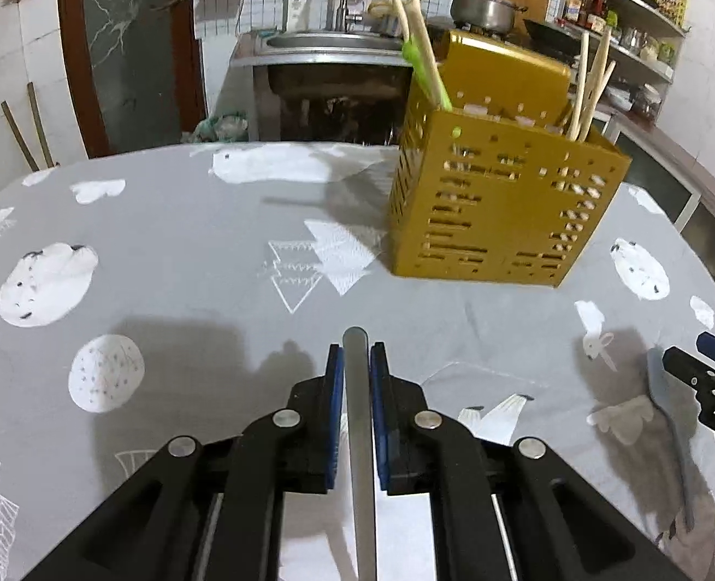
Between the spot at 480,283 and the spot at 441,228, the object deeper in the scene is the spot at 480,283.
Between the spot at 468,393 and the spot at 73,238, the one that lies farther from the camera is the spot at 73,238.
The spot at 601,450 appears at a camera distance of 6.4 inches.
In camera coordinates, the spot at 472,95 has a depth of 8.0 inches.
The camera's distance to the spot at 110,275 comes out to 8.3 inches.
